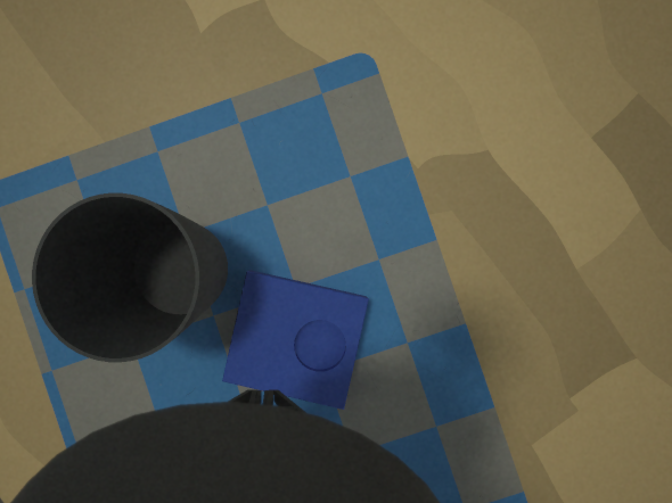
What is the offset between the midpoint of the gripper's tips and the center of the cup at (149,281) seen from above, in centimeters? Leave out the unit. 7.1
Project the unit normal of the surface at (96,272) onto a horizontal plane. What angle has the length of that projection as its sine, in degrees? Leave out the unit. 85
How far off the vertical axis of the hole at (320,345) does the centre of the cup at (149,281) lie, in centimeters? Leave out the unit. 8.8
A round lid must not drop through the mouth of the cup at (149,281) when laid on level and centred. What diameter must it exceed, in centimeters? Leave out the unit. 6.2
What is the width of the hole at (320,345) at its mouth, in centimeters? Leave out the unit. 2.8
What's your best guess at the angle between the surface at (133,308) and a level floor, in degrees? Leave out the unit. 85
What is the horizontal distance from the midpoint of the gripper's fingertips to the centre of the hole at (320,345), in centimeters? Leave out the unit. 2.0
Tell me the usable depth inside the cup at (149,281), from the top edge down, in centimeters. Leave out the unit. 7.1
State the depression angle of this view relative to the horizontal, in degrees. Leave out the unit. 87
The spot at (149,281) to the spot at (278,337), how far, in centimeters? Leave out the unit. 7.9
